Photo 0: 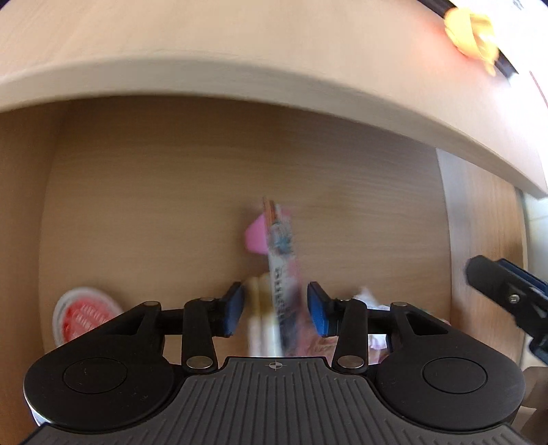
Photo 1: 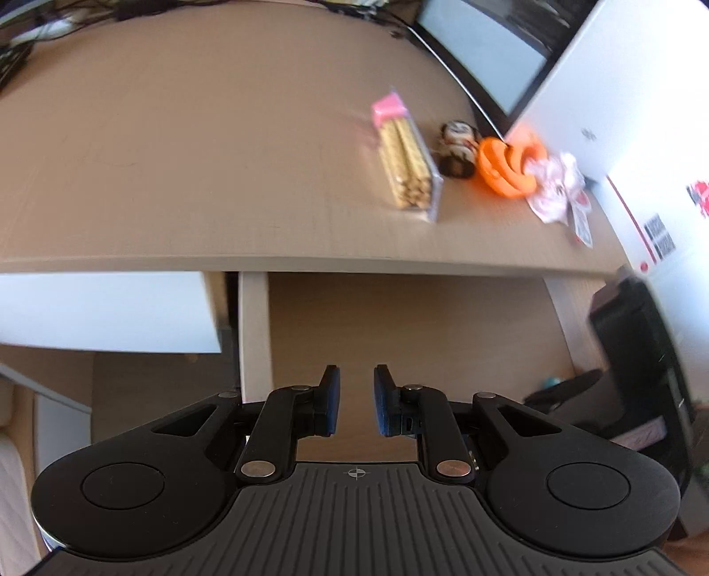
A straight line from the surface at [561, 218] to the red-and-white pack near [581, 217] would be 3.8 cm long.
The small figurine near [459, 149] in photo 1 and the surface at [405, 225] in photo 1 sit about 9.6 cm from each other.
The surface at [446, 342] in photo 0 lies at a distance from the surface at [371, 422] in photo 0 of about 3.9 cm.
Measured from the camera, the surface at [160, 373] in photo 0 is 5.2 cm away.
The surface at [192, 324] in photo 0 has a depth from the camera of 7.7 cm.
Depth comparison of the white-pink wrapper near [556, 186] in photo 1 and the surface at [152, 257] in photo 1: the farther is the white-pink wrapper near [556, 186] in photo 1.
